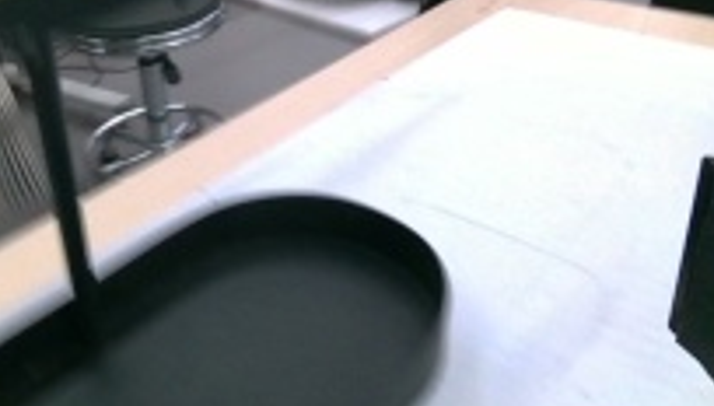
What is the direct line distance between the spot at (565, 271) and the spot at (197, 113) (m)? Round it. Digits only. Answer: 1.42
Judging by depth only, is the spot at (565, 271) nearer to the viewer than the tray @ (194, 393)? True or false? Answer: False.
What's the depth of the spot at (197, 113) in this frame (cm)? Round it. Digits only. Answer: 174
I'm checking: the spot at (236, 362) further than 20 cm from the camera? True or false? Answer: True.
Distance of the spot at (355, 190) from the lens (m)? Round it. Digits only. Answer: 0.49
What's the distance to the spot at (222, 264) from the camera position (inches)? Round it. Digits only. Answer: 17
